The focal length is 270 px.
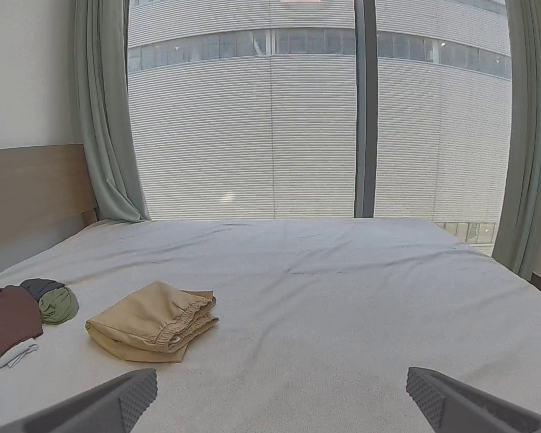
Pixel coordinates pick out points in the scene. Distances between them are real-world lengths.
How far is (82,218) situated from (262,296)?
1.302 meters

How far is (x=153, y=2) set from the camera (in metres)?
1.345

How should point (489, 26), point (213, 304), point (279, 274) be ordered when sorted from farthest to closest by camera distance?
1. point (489, 26)
2. point (279, 274)
3. point (213, 304)

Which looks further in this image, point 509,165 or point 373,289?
point 509,165

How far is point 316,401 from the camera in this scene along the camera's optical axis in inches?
14.06

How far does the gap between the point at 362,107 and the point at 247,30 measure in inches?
30.79

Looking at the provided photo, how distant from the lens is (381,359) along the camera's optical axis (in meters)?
0.431

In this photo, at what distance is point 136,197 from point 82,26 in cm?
105.7

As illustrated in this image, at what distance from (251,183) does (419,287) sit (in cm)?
111.3

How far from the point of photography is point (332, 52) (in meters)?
1.390

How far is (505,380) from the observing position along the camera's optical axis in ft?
1.052

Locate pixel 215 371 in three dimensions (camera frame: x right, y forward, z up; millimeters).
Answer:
(-100, 429, -272)

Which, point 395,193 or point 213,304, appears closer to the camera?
point 213,304

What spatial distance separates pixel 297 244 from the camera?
1062 mm

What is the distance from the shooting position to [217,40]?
139.6 cm

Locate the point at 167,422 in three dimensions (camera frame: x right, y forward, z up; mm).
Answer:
(-157, 322, -303)

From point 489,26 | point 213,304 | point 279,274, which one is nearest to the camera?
point 213,304

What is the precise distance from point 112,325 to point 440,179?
5.478 ft

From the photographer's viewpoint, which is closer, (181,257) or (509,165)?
(181,257)

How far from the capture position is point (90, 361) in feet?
1.432

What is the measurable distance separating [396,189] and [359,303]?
1.020 metres

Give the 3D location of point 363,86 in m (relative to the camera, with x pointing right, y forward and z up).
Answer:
(0.487, 1.324, 0.697)

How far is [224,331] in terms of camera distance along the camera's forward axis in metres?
0.541
